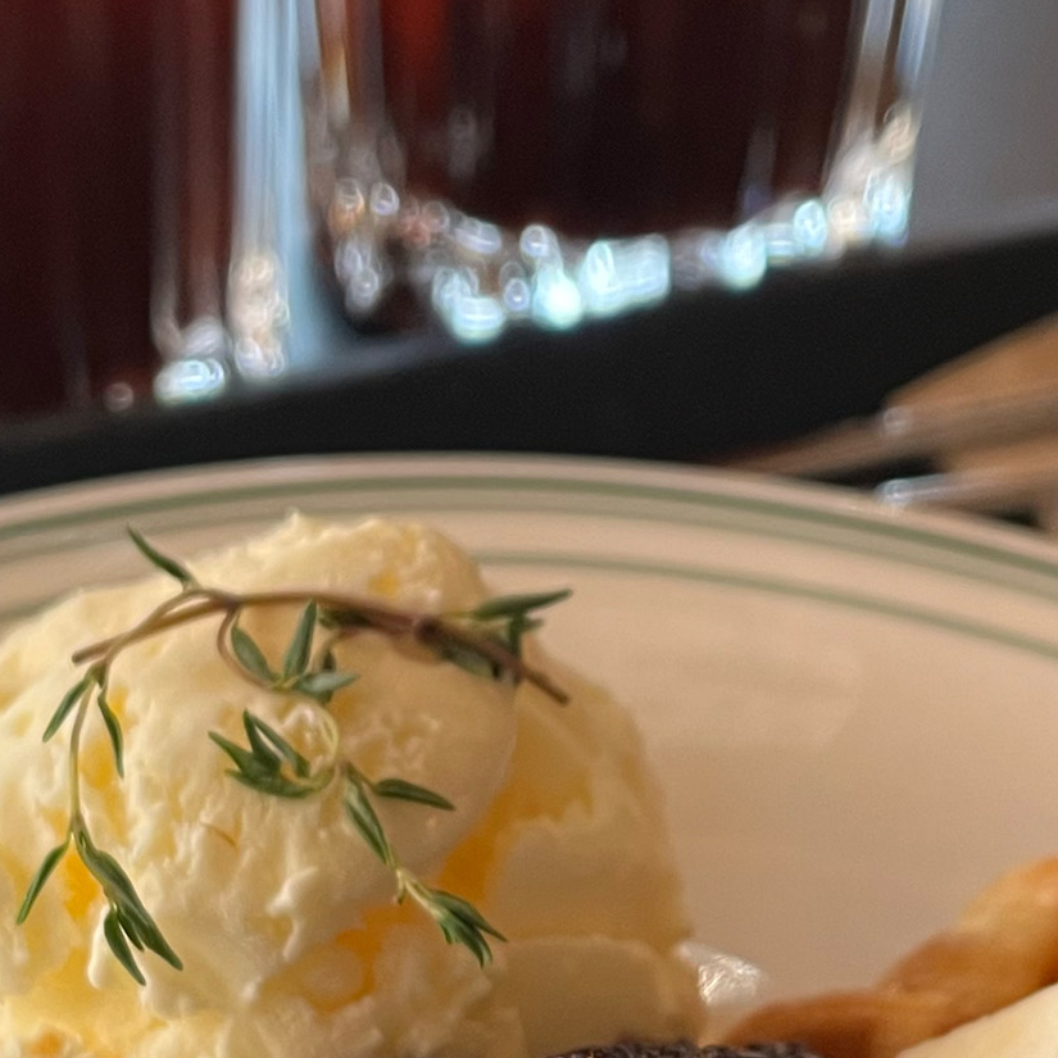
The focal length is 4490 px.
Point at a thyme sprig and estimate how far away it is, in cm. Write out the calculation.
Position in the image: (280, 748)
Edge pixels: (28, 877), (564, 600)
Size in the image = √((564 − 28)² + (877 − 600)²) = 603 px
Actual size ≈ 4.1 cm
Distance = focal length × actual size ÷ size in the image = 4490 × 4.1 ÷ 603 = 30.5 cm
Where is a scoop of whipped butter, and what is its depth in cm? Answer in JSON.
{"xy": [246, 911], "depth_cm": 30.2}
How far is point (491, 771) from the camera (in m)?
0.315
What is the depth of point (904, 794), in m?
0.360
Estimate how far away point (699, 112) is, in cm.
42.1
